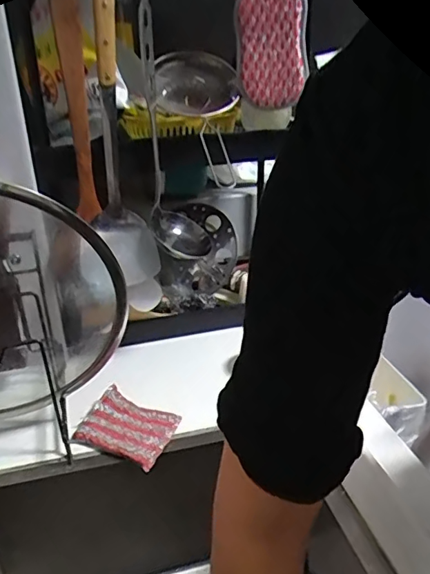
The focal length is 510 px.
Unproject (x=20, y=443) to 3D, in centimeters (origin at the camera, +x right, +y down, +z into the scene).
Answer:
(-22.8, 18.4, 59.7)

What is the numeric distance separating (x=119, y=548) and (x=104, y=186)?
45.6cm

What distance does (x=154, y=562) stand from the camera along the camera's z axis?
0.65m

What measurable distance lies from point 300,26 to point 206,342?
0.46m

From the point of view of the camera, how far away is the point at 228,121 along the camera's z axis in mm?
698

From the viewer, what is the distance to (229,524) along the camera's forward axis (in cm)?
35.8

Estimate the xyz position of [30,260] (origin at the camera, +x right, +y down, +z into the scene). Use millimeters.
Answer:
(-214, -31, 587)

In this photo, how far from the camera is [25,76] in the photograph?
0.60 m

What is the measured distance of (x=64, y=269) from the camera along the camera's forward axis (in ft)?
2.20

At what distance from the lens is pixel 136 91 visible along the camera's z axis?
0.70 meters

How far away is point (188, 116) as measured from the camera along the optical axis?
0.64 meters

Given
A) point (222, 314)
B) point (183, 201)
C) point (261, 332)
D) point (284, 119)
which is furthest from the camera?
point (183, 201)

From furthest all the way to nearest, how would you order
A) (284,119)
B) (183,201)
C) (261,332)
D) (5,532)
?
(183,201) → (284,119) → (5,532) → (261,332)

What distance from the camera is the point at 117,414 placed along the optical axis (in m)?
0.62

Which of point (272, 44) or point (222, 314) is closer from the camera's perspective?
point (272, 44)

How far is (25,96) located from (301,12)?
353 millimetres

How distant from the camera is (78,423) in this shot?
2.043 feet

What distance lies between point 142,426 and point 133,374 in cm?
16.4

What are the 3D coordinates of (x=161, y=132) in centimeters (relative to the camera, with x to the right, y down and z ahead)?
(-7.0, -20.0, 65.6)

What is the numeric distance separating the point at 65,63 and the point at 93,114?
77mm

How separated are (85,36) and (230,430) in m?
0.49

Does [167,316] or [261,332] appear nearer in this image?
[261,332]

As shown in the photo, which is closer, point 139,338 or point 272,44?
point 272,44
